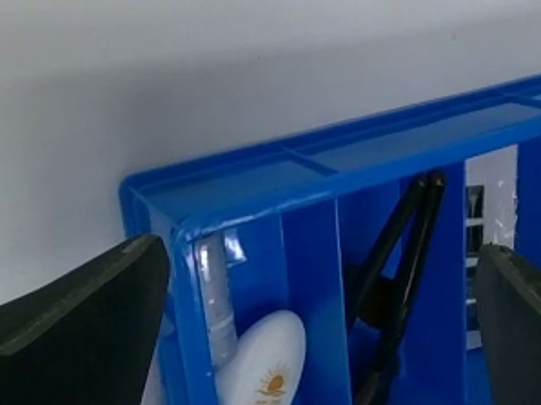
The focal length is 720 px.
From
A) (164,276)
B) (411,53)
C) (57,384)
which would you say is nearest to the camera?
(57,384)

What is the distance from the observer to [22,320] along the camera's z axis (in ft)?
0.335

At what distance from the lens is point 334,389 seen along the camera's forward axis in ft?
1.287

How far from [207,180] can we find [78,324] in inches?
9.25

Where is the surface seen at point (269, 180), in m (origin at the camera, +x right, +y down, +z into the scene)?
(0.000, -0.010, 0.329)

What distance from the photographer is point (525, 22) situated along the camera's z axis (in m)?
0.458

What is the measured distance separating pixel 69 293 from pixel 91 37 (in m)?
0.236

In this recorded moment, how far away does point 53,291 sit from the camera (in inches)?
4.53

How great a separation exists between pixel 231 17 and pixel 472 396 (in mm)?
284

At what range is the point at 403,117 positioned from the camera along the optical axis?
16.52 inches

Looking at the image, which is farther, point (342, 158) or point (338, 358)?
point (338, 358)

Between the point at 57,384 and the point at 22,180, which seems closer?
the point at 57,384

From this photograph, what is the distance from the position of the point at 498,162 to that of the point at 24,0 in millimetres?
299

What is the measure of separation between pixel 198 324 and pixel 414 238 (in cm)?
12.6

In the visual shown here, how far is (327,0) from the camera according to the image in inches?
14.98

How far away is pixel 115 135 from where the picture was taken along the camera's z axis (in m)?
0.345

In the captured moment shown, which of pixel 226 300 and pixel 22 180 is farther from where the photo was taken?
pixel 226 300

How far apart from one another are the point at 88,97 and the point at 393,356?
0.222 meters

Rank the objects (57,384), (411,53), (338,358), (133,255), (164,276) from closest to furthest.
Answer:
(57,384) → (133,255) → (164,276) → (338,358) → (411,53)

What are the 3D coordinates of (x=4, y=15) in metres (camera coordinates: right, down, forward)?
(-0.111, -0.079, 0.308)

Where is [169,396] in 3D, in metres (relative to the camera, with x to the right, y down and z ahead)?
(-0.045, 0.088, 0.334)

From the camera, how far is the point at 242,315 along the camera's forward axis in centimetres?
40.4

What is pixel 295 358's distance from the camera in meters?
0.395
